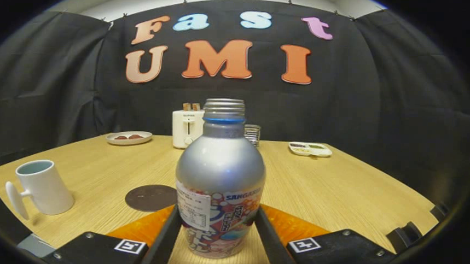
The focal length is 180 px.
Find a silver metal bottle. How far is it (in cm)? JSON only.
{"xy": [220, 171], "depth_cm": 10.7}
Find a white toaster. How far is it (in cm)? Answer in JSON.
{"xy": [188, 127], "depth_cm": 69.3}
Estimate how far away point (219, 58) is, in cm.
89.9
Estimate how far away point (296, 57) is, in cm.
80.3
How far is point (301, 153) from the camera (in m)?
0.61
